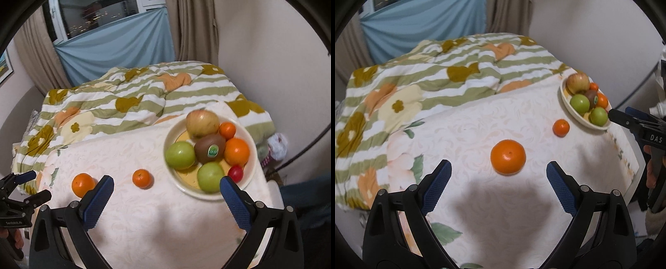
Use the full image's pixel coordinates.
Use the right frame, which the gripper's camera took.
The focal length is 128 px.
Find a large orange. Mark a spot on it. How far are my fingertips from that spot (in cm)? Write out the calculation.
Where the fingertips would meet: pixel (499, 160), depth ≈ 13.1 cm
Large orange: pixel (507, 157), depth ≈ 18.6 cm
Forward = object depth - fingertip depth = 18.6 - 13.1 = 5.5 cm
Right of the fingertips ≈ 1.2 cm
Down from the fingertips ≈ 1.0 cm
Distance = √(forward² + right² + down²) = √(5.5² + 1.2² + 1.0²) = 5.7 cm
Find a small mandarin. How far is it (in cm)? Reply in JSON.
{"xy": [561, 127], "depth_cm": 24.4}
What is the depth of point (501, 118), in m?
0.277
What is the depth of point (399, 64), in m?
0.525
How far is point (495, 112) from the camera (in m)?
0.283
